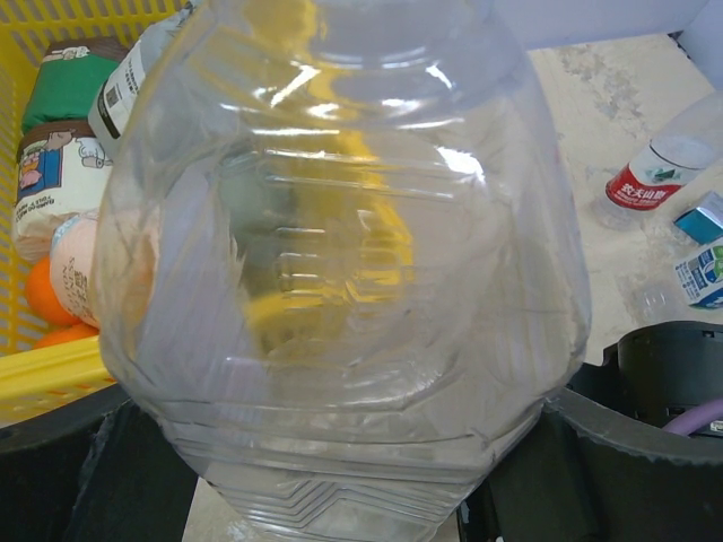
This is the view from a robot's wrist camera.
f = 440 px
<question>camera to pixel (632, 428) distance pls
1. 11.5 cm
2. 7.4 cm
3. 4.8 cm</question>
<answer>2</answer>
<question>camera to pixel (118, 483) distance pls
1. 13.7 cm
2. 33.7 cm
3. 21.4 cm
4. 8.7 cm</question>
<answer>4</answer>
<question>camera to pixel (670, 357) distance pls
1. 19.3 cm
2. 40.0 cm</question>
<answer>1</answer>
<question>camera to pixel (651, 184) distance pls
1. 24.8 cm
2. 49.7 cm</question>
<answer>2</answer>
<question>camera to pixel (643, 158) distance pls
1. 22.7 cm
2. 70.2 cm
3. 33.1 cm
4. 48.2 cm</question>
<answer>4</answer>
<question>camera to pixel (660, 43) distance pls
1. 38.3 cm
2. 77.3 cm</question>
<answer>2</answer>
